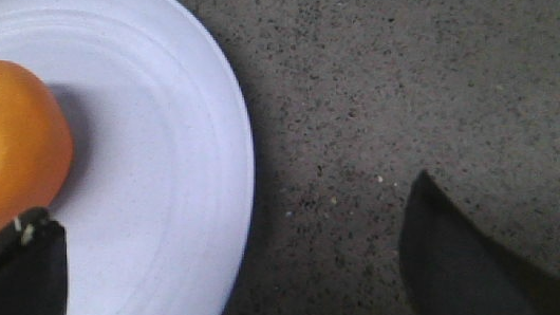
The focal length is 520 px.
Lateral alignment with the plate at pixel (x=152, y=205): which direction should the gripper move?
Left
Is 5.9 centimeters forward too far, in the sense that the gripper's fingertips would go past the plate at pixel (x=152, y=205)? (yes/no)
No
